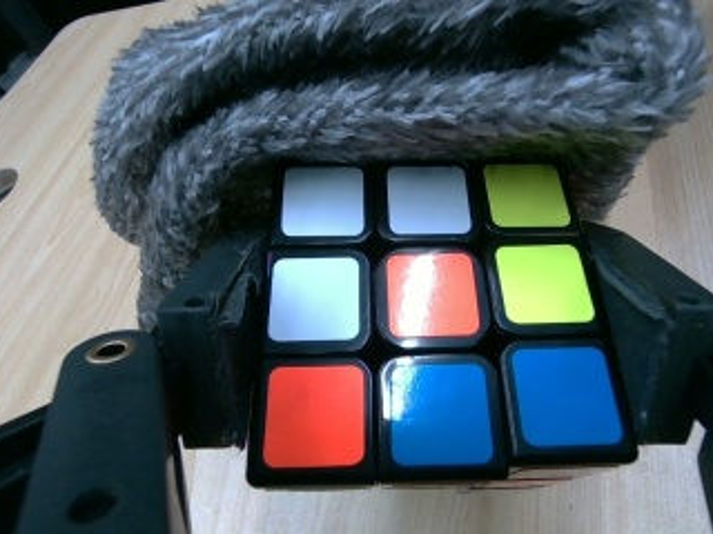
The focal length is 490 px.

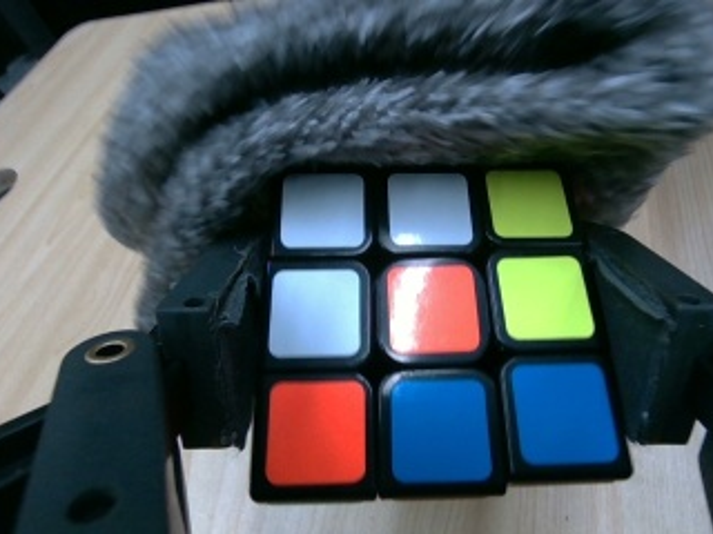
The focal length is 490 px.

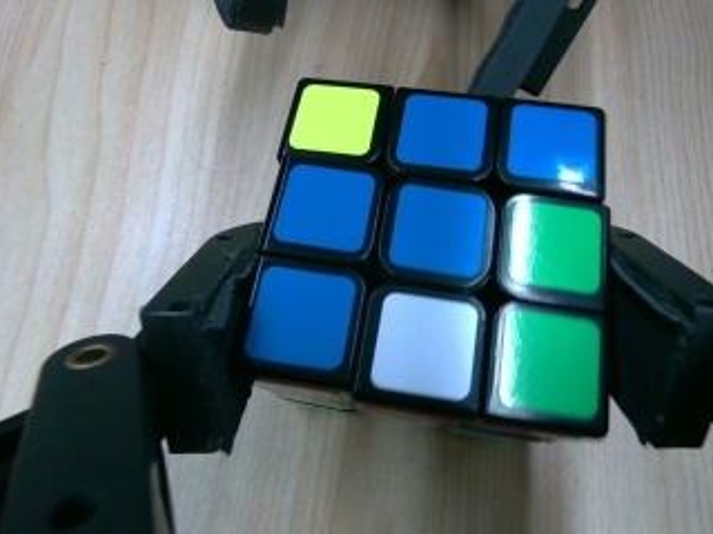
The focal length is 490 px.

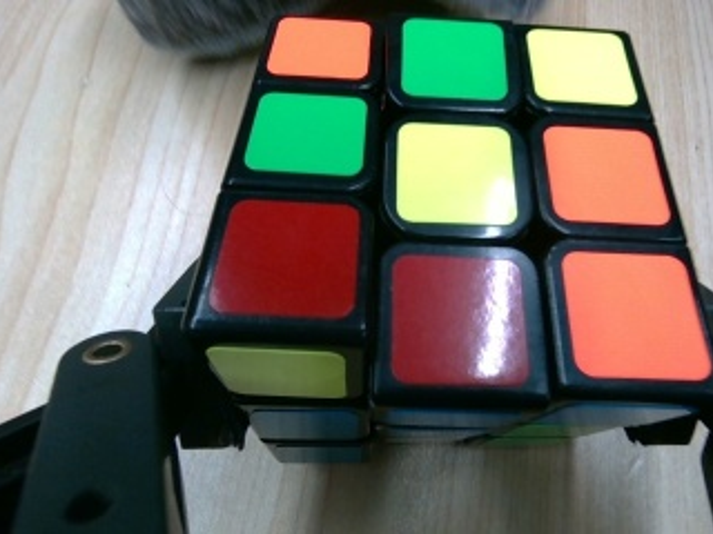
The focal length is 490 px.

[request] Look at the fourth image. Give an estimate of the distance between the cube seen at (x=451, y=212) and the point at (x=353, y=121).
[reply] Around 2.1 centimetres.
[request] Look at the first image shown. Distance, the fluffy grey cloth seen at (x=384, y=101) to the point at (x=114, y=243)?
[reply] Around 26.1 centimetres.
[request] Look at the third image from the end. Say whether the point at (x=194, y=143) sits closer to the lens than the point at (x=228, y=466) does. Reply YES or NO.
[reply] YES.
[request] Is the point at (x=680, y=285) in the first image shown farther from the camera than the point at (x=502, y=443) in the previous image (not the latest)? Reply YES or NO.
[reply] NO.
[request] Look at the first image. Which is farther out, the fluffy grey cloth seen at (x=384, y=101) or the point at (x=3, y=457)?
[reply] The fluffy grey cloth seen at (x=384, y=101).
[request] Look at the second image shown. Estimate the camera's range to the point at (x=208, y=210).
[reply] Around 9.5 centimetres.
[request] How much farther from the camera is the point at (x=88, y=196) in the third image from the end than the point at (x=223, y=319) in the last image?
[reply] 29.0 centimetres.
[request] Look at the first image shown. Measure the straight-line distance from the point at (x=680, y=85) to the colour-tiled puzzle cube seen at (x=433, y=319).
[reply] Around 6.2 centimetres.
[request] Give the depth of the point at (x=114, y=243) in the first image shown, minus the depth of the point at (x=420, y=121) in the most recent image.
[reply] 23.5 centimetres.
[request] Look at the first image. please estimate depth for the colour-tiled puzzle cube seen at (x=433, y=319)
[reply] Around 8.3 centimetres.
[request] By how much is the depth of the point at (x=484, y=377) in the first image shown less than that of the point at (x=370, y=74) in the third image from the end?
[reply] 2.2 centimetres.
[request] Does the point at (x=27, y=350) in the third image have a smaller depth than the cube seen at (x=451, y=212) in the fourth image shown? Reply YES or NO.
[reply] NO.
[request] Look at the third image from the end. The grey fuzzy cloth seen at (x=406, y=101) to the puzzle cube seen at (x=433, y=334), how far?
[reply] Around 4.7 centimetres.
